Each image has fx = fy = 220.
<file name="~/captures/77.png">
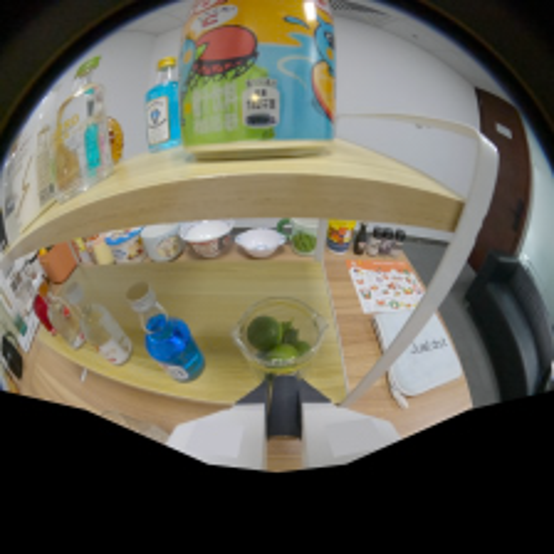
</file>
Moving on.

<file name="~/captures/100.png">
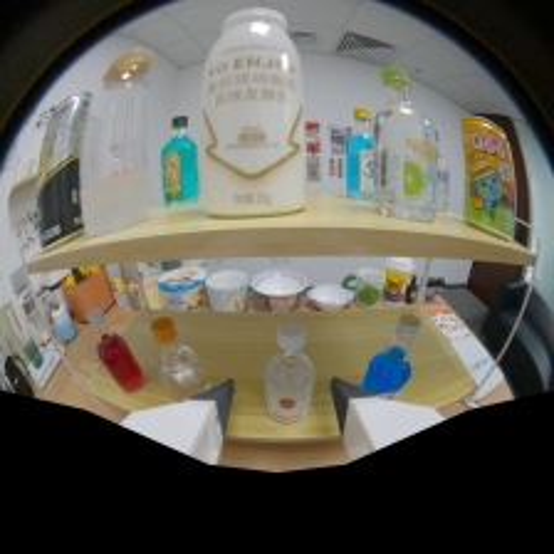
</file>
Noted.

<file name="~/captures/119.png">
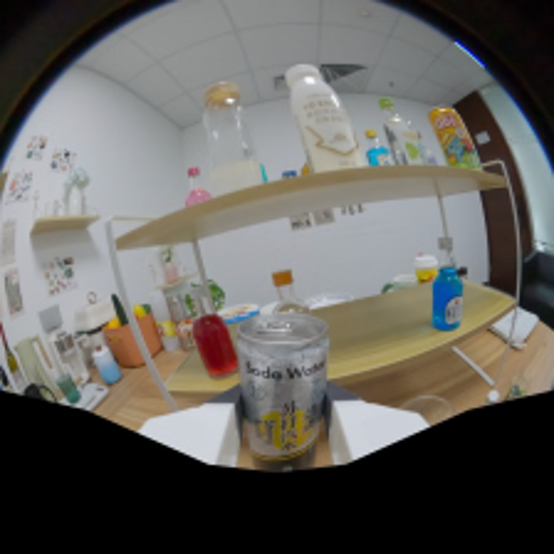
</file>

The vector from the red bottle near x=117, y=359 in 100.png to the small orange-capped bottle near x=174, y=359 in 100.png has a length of 7.7 centimetres.
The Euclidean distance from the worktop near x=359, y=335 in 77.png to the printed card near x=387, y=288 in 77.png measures 17.0 centimetres.
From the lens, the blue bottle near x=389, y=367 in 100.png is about 14.0 centimetres away.
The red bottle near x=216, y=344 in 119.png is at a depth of 20.1 centimetres.
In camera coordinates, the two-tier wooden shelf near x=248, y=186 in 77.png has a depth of 4.4 centimetres.
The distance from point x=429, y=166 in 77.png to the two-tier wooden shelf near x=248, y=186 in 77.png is 239.3 centimetres.
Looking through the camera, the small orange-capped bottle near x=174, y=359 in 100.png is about 14.3 centimetres away.
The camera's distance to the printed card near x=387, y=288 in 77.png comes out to 48.4 centimetres.
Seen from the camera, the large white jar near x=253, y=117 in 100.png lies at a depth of 6.7 centimetres.
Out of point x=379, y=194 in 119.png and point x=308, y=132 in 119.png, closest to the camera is point x=308, y=132 in 119.png.
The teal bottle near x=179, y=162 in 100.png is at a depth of 17.1 centimetres.
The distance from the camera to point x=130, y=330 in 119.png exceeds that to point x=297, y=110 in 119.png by 38.7 centimetres.
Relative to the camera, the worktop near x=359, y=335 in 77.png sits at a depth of 38.7 centimetres.
